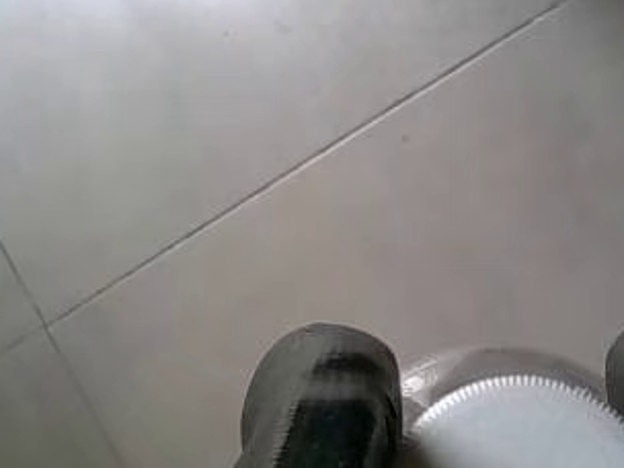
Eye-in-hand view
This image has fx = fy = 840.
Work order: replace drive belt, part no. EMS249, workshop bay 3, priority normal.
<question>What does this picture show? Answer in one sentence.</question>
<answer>It shows a grey tiled floor seen from above, with a dark gripper finger and part of a pale rounded object at the bottom edge.</answer>
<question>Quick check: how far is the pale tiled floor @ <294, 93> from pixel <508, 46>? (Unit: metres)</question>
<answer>0.174 meters</answer>
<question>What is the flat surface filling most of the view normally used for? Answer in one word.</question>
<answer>Walking</answer>
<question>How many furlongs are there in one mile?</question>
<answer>There are eight furlongs in one mile.</answer>
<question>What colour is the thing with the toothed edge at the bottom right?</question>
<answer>White</answer>
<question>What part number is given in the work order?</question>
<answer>EMS249</answer>
